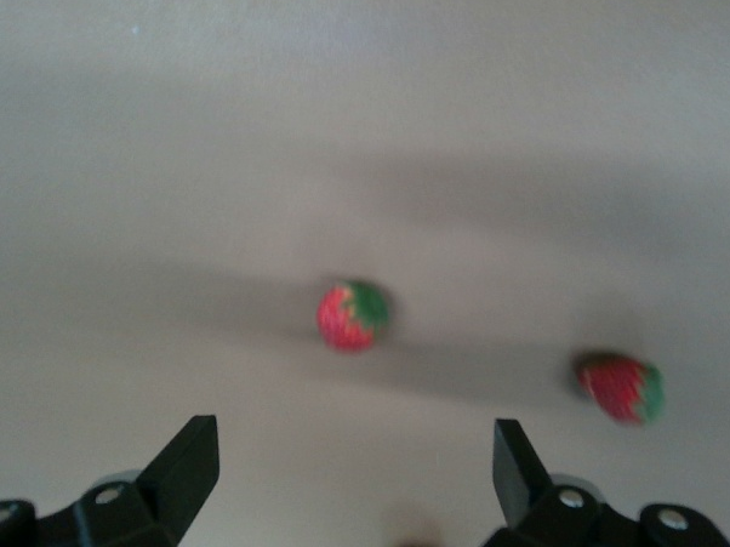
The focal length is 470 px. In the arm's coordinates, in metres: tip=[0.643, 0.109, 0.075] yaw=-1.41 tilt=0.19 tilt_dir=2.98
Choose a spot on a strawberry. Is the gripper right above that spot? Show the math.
Strawberry: pixel (354, 309)
Where the gripper would land: (373, 350)
Error right in the image ≈ -0.008 m
Error up in the image ≈ 0.022 m
Image right, in the arm's axes = (cos(yaw), sin(yaw)) = (cos(-1.41), sin(-1.41)) = (0.160, -0.987)
Image up, in the arm's axes = (-sin(yaw), cos(yaw)) = (0.987, 0.160)
Move = error right × image right + error up × image up = -0.008 × (0.160, -0.987) + 0.022 × (0.987, 0.160) = (0.020, 0.011) m
Goal = tip + move = (0.643, 0.109) + (0.020, 0.011) = (0.663, 0.120) m
Distance to move = √(0.020² + 0.011²) = 0.023 m
Lined up (within 0.02 m)? 0.023 ≥ 0.02, so no
